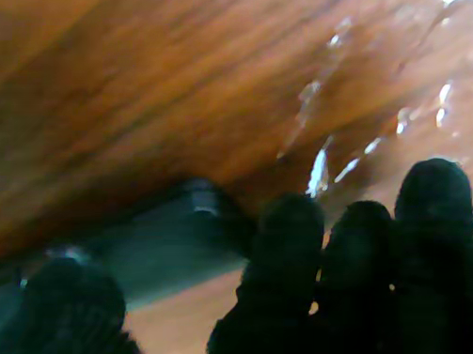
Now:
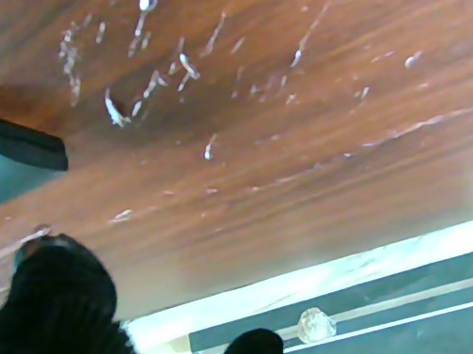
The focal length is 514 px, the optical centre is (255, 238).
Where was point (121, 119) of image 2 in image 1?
[318, 187]
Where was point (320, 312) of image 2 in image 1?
out of view
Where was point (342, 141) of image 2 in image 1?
out of view
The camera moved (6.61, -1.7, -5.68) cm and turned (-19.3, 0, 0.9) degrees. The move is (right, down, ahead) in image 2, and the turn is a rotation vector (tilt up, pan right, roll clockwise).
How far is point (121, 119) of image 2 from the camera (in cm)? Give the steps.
Match in image 1: (318, 187)
Lens distortion: small
Corrected for the turn = (318, 187) rotated by (19.3, 0, -0.9) degrees = (322, -2)
Parallax in x = 322 - 121 = 201 px
Pixels from centre = 322 - 255 = 67 px
Depth = (focal length · move right - pixels from centre · move ahead) / parallax = (514 · 6.61 - 67 · (-5.68)) / 201 = (3397.54 - (-380.56)) / 201 = 3778.1 / 201 = 18.8 cm
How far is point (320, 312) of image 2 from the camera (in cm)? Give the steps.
Match in image 1: out of view, so can't triangulate
Estimated depth ≈ 55.3 cm
